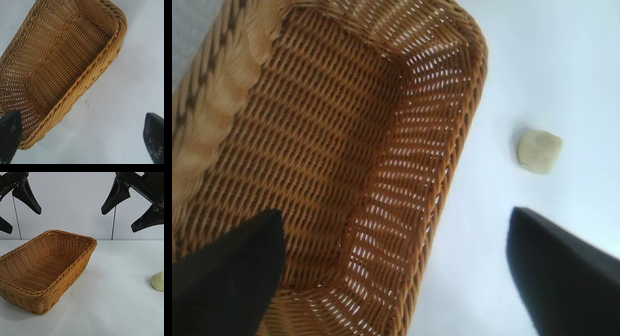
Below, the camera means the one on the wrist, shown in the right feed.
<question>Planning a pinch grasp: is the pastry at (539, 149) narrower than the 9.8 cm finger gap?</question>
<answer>yes</answer>
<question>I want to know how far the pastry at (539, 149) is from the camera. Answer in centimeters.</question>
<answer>48.0 cm</answer>
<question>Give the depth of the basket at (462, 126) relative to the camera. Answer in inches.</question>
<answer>11.5 in</answer>
